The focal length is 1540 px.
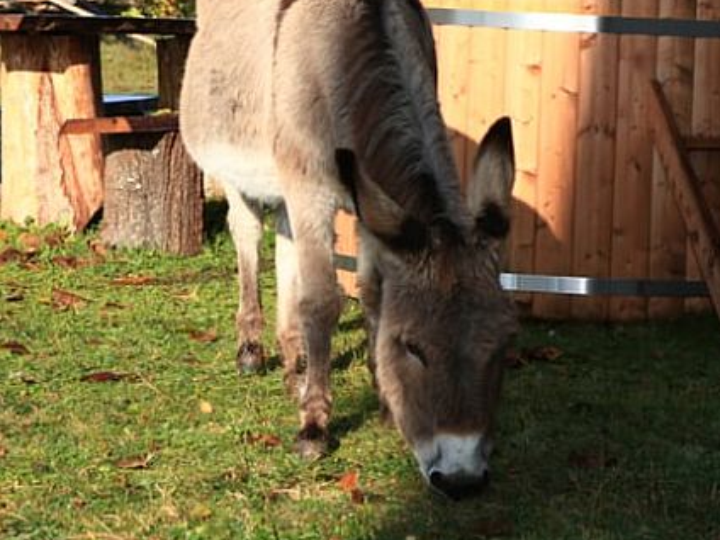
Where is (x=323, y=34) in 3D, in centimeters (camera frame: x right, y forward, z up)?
(-13, 533, 81)

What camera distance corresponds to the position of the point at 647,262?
754cm

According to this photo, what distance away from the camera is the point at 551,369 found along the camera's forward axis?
6643 mm

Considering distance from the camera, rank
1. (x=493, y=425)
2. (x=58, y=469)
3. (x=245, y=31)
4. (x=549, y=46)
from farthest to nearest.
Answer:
(x=549, y=46)
(x=245, y=31)
(x=58, y=469)
(x=493, y=425)

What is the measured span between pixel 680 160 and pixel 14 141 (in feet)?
14.6

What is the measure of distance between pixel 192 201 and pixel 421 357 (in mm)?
5240

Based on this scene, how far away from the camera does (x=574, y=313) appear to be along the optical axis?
7.63 m

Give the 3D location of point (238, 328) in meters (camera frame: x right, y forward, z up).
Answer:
(-0.53, 6.73, -0.26)

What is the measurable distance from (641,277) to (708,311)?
41cm

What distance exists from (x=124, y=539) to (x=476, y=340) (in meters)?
1.14

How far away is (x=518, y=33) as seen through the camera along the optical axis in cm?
752

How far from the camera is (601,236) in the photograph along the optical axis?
7.55 meters

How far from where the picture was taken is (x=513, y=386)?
6.29m

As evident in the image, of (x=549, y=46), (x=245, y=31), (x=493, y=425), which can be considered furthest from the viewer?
(x=549, y=46)

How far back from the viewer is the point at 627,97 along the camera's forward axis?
744 cm

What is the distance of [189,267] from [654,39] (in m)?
3.08

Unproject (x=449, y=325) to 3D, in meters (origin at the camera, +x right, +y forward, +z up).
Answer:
(0.24, 4.23, -0.15)

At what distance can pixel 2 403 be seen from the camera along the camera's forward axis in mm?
5928

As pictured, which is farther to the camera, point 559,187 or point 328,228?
point 559,187

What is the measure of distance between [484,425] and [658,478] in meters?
1.11

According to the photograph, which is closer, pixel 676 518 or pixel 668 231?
pixel 676 518

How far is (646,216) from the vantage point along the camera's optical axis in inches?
296

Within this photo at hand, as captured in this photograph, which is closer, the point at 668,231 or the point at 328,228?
the point at 328,228
